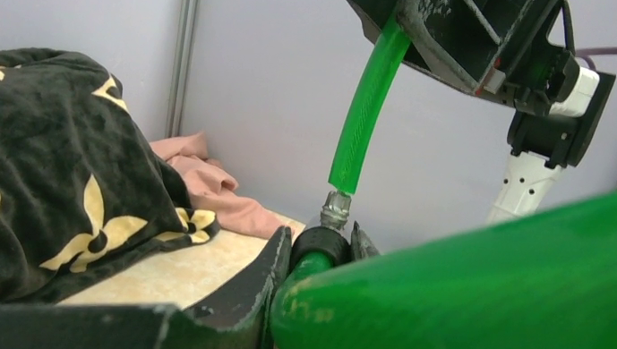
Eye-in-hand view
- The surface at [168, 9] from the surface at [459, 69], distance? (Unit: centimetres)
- 90.1 cm.
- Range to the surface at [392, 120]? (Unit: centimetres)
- 85.5 cm.
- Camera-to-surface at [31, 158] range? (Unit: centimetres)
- 47.9 cm.
